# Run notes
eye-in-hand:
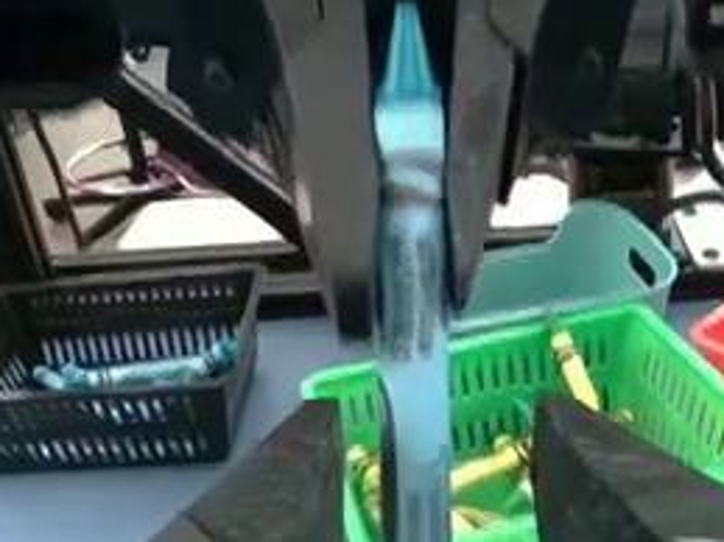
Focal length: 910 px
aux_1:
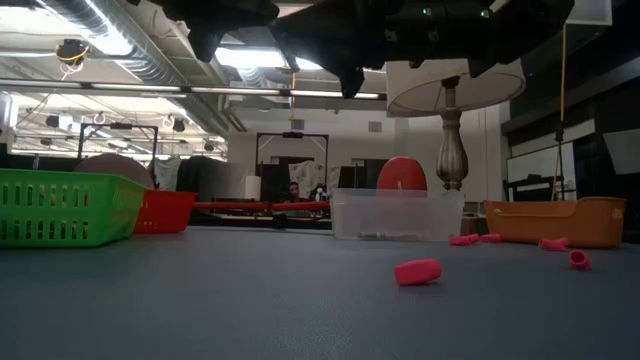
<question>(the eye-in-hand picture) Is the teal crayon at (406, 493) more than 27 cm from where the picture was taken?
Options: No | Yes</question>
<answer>No</answer>
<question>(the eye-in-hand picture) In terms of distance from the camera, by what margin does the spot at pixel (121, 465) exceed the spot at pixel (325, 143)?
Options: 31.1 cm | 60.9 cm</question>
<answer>31.1 cm</answer>
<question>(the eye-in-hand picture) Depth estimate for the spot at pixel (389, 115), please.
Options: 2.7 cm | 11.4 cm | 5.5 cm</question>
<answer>11.4 cm</answer>
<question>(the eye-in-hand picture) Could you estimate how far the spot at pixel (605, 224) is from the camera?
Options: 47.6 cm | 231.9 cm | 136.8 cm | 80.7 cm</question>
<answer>47.6 cm</answer>
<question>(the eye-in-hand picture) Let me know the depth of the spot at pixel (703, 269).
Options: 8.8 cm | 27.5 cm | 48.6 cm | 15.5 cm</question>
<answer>48.6 cm</answer>
